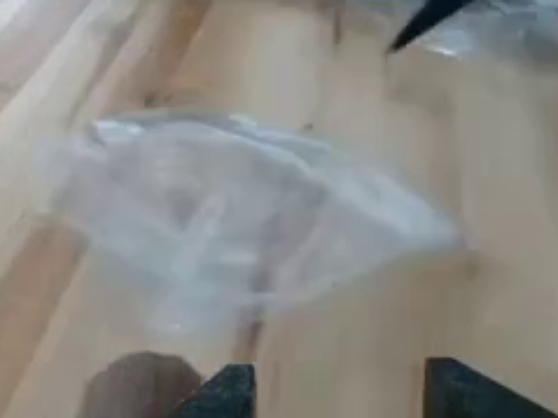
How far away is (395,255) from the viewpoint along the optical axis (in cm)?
36.9

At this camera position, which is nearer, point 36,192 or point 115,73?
point 36,192

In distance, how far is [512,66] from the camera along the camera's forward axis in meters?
0.55

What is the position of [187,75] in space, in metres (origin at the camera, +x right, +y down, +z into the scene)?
(-0.060, -0.086, 0.499)

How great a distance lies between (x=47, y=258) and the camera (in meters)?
0.35

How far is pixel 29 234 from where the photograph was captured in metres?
0.36

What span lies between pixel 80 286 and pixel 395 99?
0.25 metres

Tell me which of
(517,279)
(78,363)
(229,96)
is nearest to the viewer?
(78,363)

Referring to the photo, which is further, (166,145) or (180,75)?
(180,75)

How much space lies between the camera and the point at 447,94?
1.650 feet

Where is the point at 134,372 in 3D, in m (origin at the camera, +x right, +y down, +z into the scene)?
(-0.047, 0.053, 0.243)

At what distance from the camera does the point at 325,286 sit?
1.141 feet

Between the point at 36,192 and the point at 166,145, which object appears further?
the point at 166,145

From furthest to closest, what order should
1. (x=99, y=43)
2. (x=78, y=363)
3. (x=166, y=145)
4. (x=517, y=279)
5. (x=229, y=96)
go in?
(x=99, y=43) → (x=229, y=96) → (x=166, y=145) → (x=517, y=279) → (x=78, y=363)

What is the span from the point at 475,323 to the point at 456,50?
0.28 meters

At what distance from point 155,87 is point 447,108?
0.18m

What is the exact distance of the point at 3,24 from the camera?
540 mm

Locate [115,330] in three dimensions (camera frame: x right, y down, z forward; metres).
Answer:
(-0.069, 0.051, 0.315)

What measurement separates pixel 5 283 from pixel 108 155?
0.11 m

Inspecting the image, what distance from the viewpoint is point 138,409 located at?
0.23 metres

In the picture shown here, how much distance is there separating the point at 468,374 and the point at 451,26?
1.641 ft

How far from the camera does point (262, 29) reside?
22.19 inches

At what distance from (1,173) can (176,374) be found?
20.3cm
